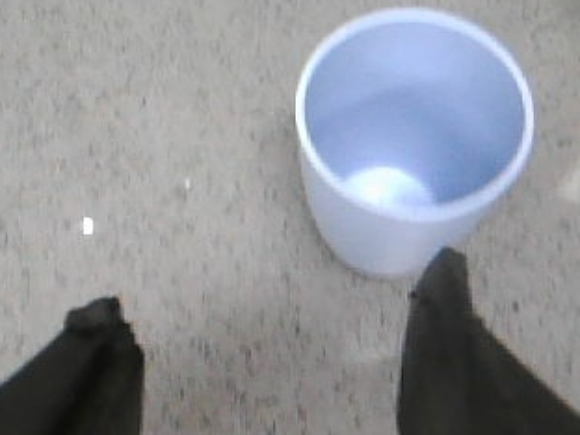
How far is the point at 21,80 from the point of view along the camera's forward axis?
0.424 meters

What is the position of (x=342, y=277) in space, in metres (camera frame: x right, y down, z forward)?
(0.022, 0.025, 0.385)

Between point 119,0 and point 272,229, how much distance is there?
5.60 inches

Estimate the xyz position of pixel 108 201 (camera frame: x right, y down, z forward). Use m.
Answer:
(-0.080, -0.007, 0.400)

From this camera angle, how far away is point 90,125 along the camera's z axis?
0.415 metres

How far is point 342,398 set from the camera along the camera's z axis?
0.367 m

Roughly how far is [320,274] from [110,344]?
281mm

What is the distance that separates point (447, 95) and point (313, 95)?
0.192 feet

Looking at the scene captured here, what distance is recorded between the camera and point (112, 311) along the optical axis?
0.112 meters

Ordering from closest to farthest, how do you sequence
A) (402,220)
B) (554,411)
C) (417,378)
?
(554,411)
(417,378)
(402,220)

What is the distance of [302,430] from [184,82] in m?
0.167

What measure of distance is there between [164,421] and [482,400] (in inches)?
11.08

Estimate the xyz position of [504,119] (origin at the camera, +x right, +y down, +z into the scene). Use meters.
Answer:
(0.073, -0.033, 0.311)

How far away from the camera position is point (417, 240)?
308 millimetres

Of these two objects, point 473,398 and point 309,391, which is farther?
point 309,391

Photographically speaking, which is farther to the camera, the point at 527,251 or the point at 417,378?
the point at 527,251

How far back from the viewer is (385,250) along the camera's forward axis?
1.066 feet

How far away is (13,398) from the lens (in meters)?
0.092

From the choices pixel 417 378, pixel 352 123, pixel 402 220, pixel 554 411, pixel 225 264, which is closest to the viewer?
pixel 554 411

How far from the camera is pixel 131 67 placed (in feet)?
1.398

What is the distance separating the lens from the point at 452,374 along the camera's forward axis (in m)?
0.109

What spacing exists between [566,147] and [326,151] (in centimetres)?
11.6

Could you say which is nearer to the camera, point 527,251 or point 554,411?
point 554,411
